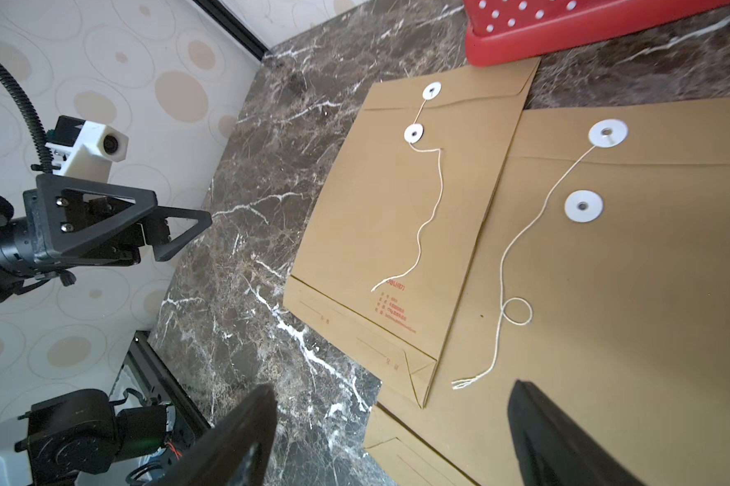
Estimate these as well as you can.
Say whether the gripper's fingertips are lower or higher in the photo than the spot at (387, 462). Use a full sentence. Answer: In the photo, the gripper's fingertips appear higher than the spot at (387, 462).
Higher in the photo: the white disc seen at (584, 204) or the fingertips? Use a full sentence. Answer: In the photo, the white disc seen at (584, 204) appears higher than the fingertips.
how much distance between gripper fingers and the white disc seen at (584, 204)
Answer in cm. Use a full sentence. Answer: The separation between the fingertips and the white disc seen at (584, 204) measures 20.8 cm.
